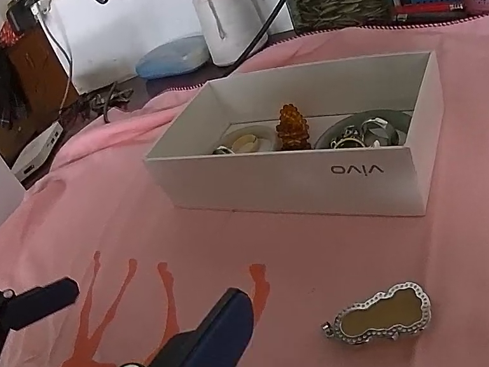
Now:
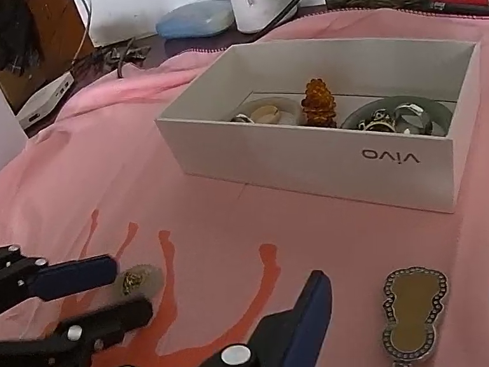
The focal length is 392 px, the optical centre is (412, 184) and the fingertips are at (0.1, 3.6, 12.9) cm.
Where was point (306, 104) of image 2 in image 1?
[281, 130]
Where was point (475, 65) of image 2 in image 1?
[432, 73]
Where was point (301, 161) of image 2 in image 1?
[278, 184]
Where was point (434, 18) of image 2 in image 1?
[396, 31]
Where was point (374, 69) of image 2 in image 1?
[339, 88]
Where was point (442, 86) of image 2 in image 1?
[405, 96]
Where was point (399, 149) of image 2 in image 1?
[364, 162]
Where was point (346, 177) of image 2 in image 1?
[321, 194]
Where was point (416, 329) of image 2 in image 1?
[395, 329]
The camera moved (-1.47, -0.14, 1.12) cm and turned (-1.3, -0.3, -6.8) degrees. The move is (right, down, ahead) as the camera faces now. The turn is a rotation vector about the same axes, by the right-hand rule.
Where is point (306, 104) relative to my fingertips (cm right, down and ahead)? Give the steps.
In image 1: (281, 130)
Lens distortion: too large to triangulate
Estimated depth ≈ 24.1 cm
Right of the camera ≈ -6.8 cm
Down from the camera ≈ -5.1 cm
From the fingertips = (right, down, depth) − fingertips = (-6.8, -5.1, 24.1) − (0.1, 3.6, 12.9) = (-6.9, -8.7, 11.2) cm
Would closing now pinch that exact spot? no
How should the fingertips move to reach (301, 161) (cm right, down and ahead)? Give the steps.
In image 1: (278, 184)
Lens distortion: too large to triangulate
Estimated depth ≈ 19.0 cm
Right of the camera ≈ -5.6 cm
Down from the camera ≈ -1.2 cm
From the fingertips = (right, down, depth) − fingertips = (-5.6, -1.2, 19.0) − (0.1, 3.6, 12.9) = (-5.7, -4.8, 6.1) cm
Would closing now pinch that exact spot? no
